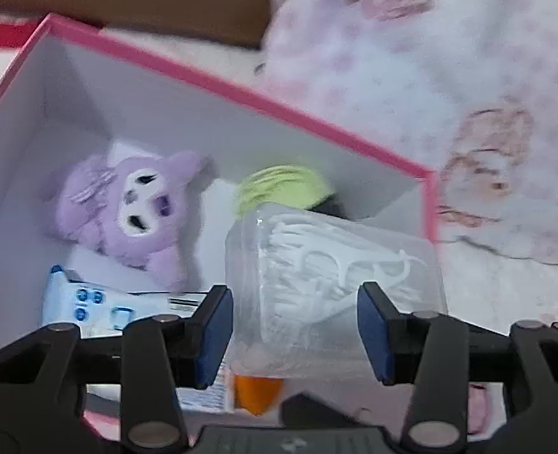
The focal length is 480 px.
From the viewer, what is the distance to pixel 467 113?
0.364 metres

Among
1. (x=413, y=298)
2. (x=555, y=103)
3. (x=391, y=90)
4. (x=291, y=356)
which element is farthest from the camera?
(x=555, y=103)

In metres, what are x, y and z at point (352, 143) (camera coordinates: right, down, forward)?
(0.050, -0.056, 0.318)

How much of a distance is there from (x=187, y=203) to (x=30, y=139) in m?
0.131

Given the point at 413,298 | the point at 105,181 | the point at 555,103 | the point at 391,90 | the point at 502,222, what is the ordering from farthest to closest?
the point at 502,222, the point at 555,103, the point at 391,90, the point at 105,181, the point at 413,298

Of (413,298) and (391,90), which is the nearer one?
(413,298)

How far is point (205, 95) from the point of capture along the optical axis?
29.6 cm

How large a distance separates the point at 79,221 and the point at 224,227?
4.55 inches

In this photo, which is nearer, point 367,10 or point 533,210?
point 367,10

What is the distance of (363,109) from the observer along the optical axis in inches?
13.59

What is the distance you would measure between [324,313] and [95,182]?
0.672ft

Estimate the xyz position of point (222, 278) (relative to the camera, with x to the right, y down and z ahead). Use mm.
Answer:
(-42, 38, 351)

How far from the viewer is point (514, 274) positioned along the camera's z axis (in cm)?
48.1

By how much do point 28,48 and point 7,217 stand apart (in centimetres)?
12.3

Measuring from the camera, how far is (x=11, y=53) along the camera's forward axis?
0.339 meters

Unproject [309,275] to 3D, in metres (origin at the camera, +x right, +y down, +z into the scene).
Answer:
(0.010, 0.016, 0.161)

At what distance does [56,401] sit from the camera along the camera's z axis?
0.222 ft

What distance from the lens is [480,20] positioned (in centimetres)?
31.6

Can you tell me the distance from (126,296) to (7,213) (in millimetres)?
107

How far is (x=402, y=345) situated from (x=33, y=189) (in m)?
0.296

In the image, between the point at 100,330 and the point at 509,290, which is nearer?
the point at 100,330

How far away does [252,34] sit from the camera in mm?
404

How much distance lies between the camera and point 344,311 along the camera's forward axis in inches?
6.44
